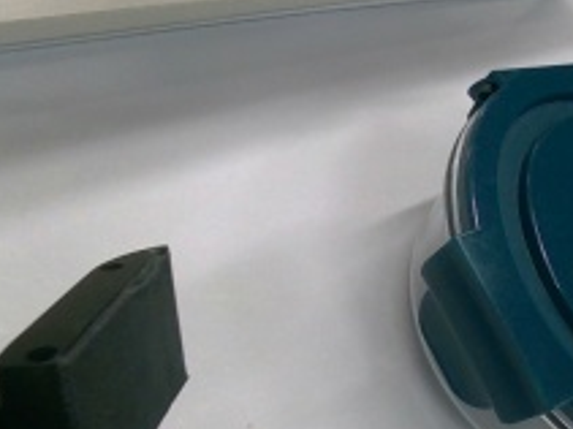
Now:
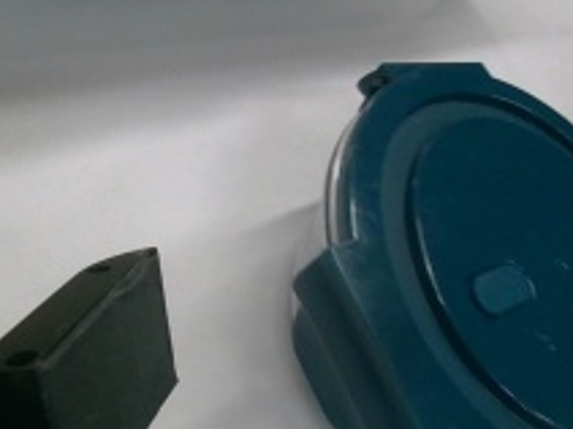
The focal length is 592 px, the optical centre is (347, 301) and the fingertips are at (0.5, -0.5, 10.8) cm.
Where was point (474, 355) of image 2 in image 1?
out of view
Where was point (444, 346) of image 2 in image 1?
[560, 324]
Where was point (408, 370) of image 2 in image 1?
[529, 344]
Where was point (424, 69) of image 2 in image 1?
[531, 73]
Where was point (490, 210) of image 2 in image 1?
out of view
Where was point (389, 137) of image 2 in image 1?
[502, 136]
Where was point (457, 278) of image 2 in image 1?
[570, 263]
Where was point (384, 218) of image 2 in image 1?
[501, 210]
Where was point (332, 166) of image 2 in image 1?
[452, 164]
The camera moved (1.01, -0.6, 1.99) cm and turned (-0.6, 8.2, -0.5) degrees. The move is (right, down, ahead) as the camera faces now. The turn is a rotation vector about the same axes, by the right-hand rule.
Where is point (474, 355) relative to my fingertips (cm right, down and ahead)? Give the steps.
In image 1: out of view, so can't triangulate
Estimated depth ≈ 14.2 cm
Right of the camera = (x - centre x) · depth / focal length = (474 - 347) · 14.2 / 592 = 3.0 cm
Down from the camera = (y - centre y) · depth / focal length = (355 - 301) · 14.2 / 592 = 1.3 cm
From the fingertips = (right, down, depth) - fingertips = (3.0, 1.3, 14.2) - (0.5, -0.5, 10.8) = (2.5, 1.8, 3.4) cm
Is that point where the fingertips would close? no
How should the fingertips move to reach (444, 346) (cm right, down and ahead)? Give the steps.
In image 1: (560, 324)
Lens distortion: small
With the camera's turn undone = (560, 324) rotated by (0.6, -8.2, 0.5) degrees = (468, 318)
Shift in y = 318 - 346 = -28 px
Pixels from centre = 318 - 301 = 17 px
Depth = (focal length · move down - pixels from centre · move ahead) / shift = (592 · (-0.6) - 17 · 1.99) / (-28) = (-355.2 - 33.83) / (-28) = -389.03 / (-28) = 13.9 cm
Right of the camera = (x - centre x) · depth / focal length = (444 - 347) · 13.9 / 592 = 2.3 cm
Down from the camera = (y - centre y) · depth / focal length = (346 - 301) · 13.9 / 592 = 1.1 cm
From the fingertips = (right, down, depth) - fingertips = (2.3, 1.1, 13.9) - (0.5, -0.5, 10.8) = (1.8, 1.6, 3.1) cm
Is that point where the fingertips would close? no
